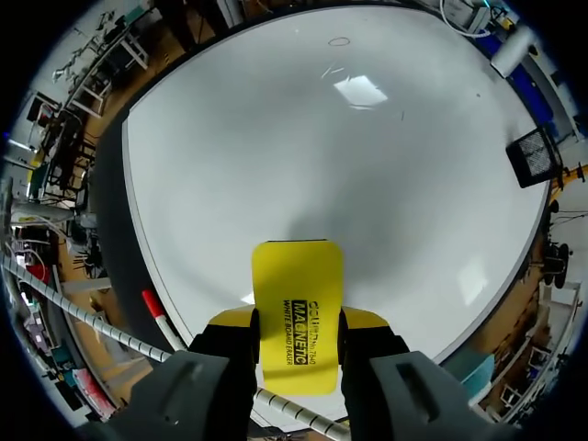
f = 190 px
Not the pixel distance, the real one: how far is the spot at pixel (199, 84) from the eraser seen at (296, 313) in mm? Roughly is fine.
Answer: My estimate is 304 mm.
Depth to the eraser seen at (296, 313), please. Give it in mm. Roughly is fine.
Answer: Around 93 mm.
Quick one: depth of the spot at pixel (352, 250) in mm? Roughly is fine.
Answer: The camera is 162 mm from the spot at pixel (352, 250).
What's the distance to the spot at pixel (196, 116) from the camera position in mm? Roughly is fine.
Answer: The camera is 191 mm from the spot at pixel (196, 116).
